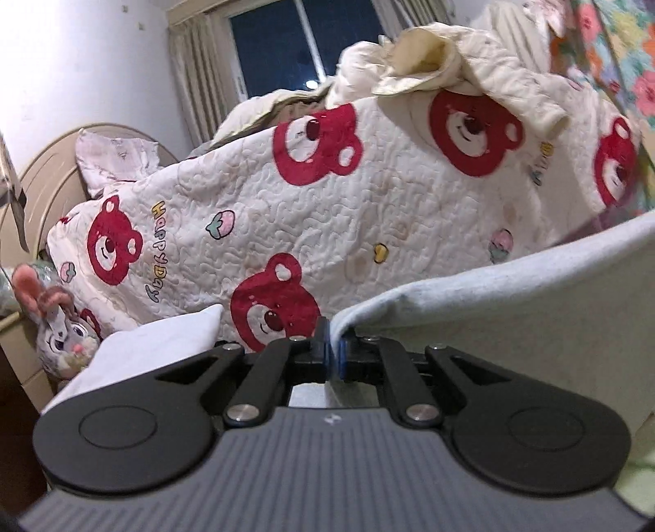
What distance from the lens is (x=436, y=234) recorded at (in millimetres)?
620

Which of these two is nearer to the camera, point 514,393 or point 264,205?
point 514,393

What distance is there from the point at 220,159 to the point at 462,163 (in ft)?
1.748

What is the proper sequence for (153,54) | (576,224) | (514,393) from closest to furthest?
(514,393) → (576,224) → (153,54)

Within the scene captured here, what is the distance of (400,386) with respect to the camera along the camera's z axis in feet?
0.231

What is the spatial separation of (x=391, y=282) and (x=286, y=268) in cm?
22.6

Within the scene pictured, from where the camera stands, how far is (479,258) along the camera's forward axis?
0.627m

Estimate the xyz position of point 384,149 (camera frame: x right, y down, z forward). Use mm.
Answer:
(113, -220, 603)

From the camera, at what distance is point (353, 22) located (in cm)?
231.3

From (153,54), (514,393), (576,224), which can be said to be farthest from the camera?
(153,54)

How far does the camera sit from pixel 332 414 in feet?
0.201

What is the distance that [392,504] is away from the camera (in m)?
0.036

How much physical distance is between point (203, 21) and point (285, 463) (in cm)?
346.6

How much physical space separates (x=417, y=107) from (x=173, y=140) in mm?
2047

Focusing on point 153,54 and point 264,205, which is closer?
point 264,205

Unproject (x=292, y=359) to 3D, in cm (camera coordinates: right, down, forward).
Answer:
(-1.2, 3.4, 9.5)

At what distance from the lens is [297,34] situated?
235.8 cm

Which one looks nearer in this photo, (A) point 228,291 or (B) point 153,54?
(A) point 228,291

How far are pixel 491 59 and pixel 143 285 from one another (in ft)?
3.115

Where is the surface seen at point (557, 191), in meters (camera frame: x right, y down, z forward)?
(0.553, -0.153, 0.580)

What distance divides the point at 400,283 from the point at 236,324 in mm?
380

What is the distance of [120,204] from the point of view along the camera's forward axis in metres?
0.656

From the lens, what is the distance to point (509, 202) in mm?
600
